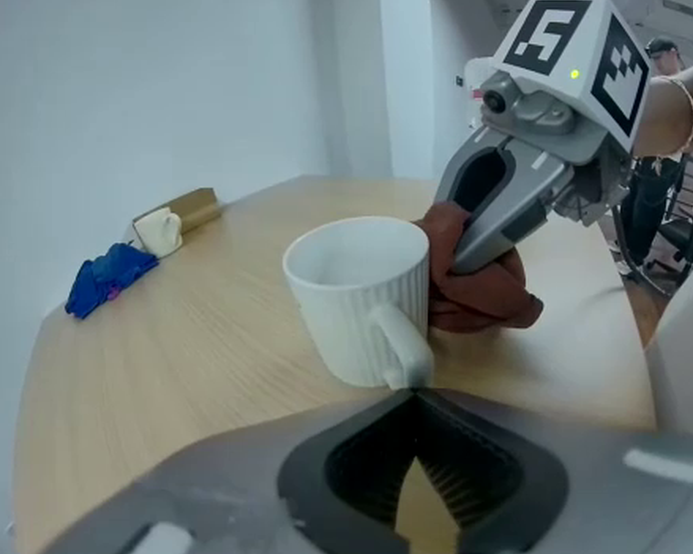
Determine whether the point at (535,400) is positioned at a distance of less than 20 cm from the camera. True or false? true
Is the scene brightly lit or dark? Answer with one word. Bright
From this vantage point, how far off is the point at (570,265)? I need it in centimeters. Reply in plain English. Roughly 20.6 cm from the viewpoint.
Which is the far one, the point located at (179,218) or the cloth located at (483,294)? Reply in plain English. The point located at (179,218) is farther.
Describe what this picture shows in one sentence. A gripper in the foreground is at the handle of a white ribbed mug on a wooden table while another gripper holds a reddish-brown cloth against the mug, with a blue cloth and a cream-colored cup further back.
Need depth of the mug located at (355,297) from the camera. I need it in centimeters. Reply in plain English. I'd say 12.2 cm.
